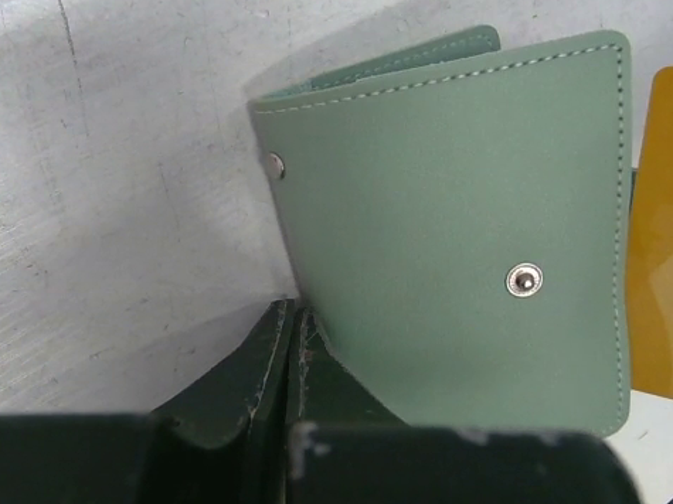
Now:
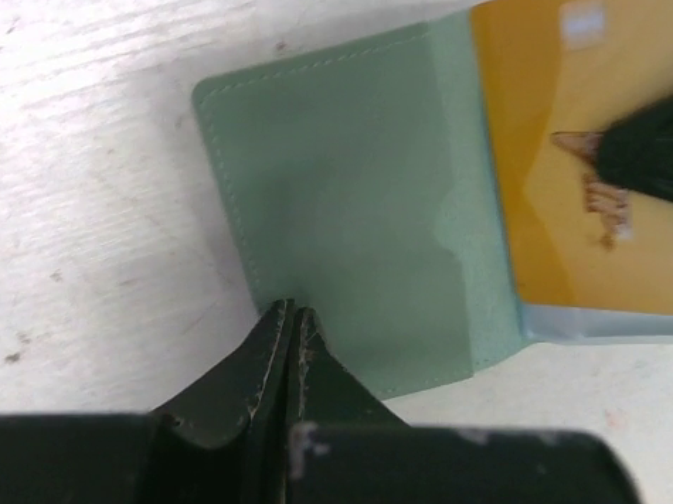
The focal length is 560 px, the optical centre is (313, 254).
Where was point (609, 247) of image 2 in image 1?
moved
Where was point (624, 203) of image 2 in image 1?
moved
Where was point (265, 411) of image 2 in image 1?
on the gripper
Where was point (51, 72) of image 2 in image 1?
out of view
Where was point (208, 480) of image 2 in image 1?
on the gripper
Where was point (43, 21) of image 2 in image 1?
out of view
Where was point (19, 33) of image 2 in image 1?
out of view
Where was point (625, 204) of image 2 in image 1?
moved
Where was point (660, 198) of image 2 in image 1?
moved
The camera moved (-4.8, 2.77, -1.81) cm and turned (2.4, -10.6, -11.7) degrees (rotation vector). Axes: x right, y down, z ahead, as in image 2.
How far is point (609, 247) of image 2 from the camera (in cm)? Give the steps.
Match in image 1: it moved, so can't triangulate
Depth by eye ~ 13.8 cm
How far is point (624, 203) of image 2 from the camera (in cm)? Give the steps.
Match in image 1: it moved, so can't triangulate
Depth by eye ~ 13.1 cm
